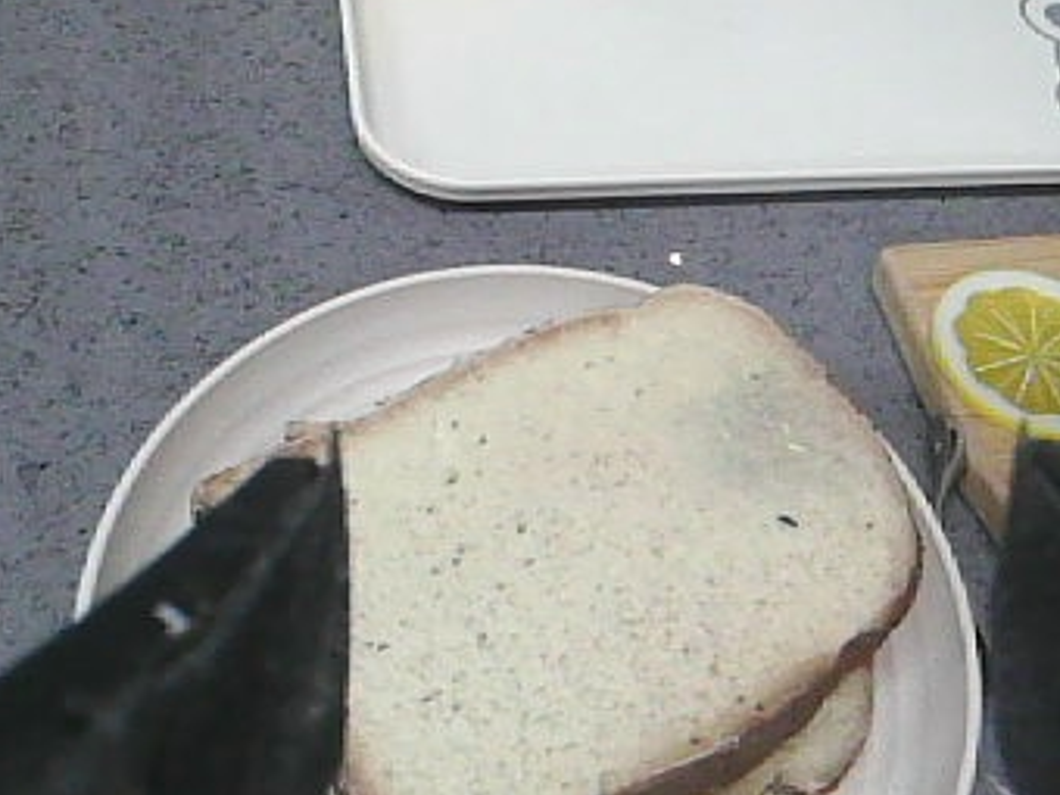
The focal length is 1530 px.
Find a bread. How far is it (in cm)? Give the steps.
Location: (634, 540)
Opposite edges: (424, 387), (708, 789)
Apparent span = sqrt((708 - 424)^2 + (789 - 387)^2) = 492 px
Real span ≈ 10.4 cm
Depth = focal length * real span / apparent span = 1530 * 10.4 / 492 = 32.3 cm
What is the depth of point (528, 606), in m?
0.314
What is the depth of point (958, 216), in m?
0.489
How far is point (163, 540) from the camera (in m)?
0.347
